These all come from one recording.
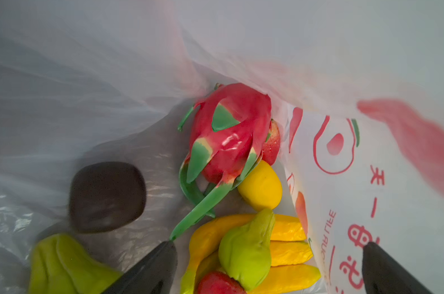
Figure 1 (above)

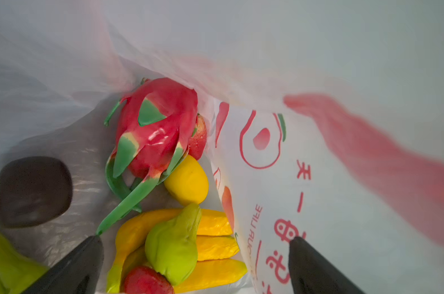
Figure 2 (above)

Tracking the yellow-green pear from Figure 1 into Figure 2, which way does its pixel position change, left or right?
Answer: left
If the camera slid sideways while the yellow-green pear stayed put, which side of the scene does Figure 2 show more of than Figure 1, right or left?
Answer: right
